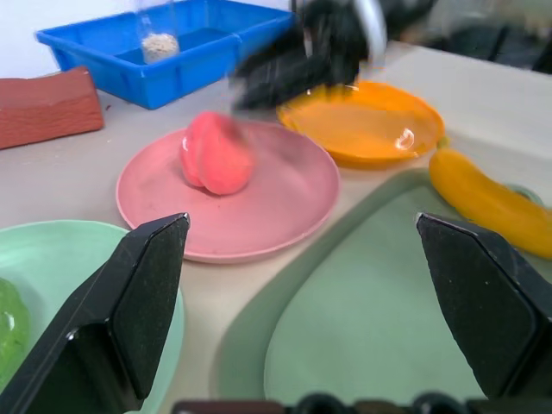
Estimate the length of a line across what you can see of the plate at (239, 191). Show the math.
Physical size ≈ 18.7 cm
Edge pixels: (118, 206), (338, 180)
Apparent size = √((338 − 118)² + (206 − 180)²) = 222 px
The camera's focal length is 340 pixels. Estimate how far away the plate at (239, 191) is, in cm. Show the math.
Distance from the camera = focal length × physical size ÷ apparent size = 340 × 18.7 ÷ 222 = 28.6 cm
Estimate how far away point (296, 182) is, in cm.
32.7
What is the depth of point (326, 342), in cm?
20.5
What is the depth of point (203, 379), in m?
0.187
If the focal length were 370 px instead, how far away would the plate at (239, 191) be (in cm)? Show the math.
Distance from the camera = focal length × physical size ÷ apparent size = 370 × 18.7 ÷ 222 = 31.2 cm
